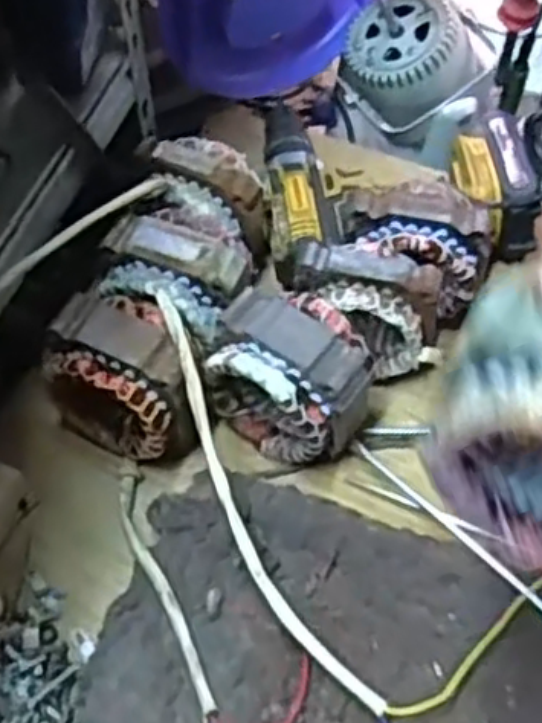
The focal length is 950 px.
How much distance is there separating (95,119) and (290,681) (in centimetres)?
46.8

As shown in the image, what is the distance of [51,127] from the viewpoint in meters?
0.770

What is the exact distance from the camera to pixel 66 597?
63.9cm

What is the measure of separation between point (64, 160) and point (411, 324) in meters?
0.309

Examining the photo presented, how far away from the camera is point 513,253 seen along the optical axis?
2.563 feet

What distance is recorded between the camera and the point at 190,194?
2.314 feet

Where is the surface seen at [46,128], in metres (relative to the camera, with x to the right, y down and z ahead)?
(-0.186, -0.192, 0.769)

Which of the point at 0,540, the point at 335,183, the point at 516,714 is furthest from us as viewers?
the point at 335,183

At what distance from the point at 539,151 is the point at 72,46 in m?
0.401

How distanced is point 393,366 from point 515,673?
0.222 meters

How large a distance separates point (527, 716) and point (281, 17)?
0.617 m

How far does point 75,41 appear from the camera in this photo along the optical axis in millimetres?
717

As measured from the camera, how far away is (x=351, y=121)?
1018 mm

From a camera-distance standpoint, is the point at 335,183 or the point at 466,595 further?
the point at 335,183

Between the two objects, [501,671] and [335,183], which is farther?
[335,183]

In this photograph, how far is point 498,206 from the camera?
2.432ft

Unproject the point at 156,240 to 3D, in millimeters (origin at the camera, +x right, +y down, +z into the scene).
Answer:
(-83, -88, 680)

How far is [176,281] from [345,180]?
0.211 meters

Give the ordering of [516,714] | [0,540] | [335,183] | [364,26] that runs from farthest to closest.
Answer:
1. [364,26]
2. [335,183]
3. [0,540]
4. [516,714]

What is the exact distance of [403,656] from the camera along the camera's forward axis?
60.5 centimetres

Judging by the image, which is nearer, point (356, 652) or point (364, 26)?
point (356, 652)

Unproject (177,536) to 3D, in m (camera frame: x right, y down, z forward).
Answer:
(-0.062, 0.115, 0.641)

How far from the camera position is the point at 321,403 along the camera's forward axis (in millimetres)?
630
